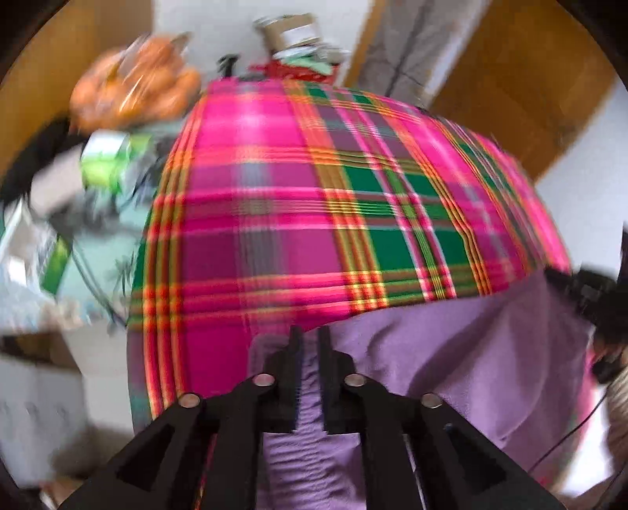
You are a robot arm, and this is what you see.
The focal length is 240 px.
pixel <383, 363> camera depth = 13.7cm
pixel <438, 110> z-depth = 132.9cm
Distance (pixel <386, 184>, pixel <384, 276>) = 10.4cm
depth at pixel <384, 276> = 18.2cm
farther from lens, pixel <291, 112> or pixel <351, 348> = pixel <291, 112>
